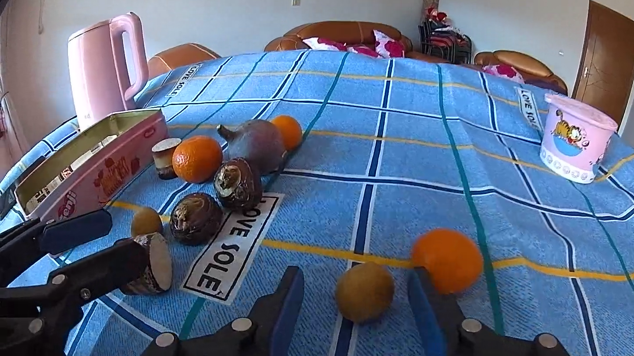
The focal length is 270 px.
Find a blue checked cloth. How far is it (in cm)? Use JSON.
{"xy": [438, 173], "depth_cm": 22.1}
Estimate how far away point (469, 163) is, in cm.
23.7
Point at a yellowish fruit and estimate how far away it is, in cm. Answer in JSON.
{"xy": [365, 292], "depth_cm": 11.4}
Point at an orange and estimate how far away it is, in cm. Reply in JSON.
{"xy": [447, 260], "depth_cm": 12.2}
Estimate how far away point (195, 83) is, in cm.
39.2
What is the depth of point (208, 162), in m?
0.193
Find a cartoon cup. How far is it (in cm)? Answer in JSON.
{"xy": [576, 146], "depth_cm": 21.8}
